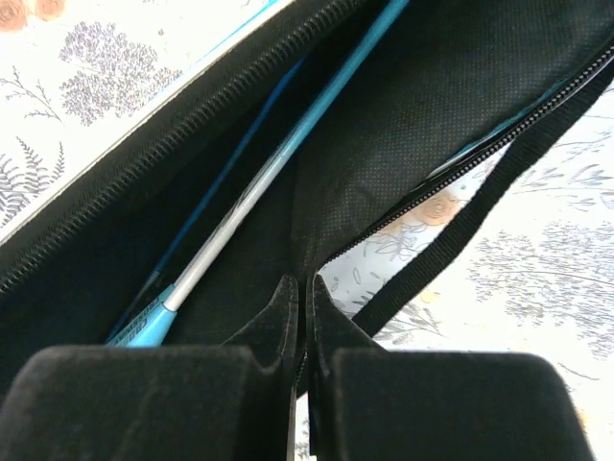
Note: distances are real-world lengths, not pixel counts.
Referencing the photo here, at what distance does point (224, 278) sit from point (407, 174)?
93 millimetres

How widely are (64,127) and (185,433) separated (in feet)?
1.218

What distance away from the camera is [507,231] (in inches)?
11.06

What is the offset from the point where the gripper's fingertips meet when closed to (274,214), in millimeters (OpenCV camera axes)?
(-13, -28, 23)

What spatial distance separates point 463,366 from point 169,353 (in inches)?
1.03

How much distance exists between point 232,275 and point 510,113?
0.452 feet

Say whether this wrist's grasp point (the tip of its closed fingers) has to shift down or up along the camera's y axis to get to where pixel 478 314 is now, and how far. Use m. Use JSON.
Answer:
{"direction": "down", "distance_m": 0.041}

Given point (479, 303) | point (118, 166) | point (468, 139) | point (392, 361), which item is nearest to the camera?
point (392, 361)

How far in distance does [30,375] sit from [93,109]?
348mm

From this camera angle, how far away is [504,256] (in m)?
0.281

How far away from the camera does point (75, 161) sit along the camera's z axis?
321mm

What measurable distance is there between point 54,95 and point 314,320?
34.8 centimetres

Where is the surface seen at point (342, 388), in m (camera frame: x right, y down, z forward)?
(0.003, 0.014, 0.034)

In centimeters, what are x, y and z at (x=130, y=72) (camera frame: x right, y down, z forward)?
(-14.9, -13.7, 31.6)

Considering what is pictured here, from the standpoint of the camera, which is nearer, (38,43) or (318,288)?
(318,288)

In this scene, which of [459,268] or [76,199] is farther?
[459,268]

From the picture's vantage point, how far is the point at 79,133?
1.053 feet

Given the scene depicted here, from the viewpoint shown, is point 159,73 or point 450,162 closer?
point 450,162

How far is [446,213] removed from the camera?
286 mm

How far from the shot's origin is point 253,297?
0.173m

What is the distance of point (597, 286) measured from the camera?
0.273m

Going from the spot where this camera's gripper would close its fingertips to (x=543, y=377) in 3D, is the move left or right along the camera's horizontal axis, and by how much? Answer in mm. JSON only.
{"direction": "right", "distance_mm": 22}

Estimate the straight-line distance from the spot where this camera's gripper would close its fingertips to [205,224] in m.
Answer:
0.050

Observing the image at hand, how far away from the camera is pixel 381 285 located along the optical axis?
291 millimetres

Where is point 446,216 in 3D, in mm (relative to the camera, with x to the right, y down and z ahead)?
(106, -14, 286)

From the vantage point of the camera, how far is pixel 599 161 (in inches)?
10.78

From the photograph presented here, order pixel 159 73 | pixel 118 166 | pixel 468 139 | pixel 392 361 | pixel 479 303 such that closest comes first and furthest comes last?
1. pixel 392 361
2. pixel 118 166
3. pixel 468 139
4. pixel 479 303
5. pixel 159 73
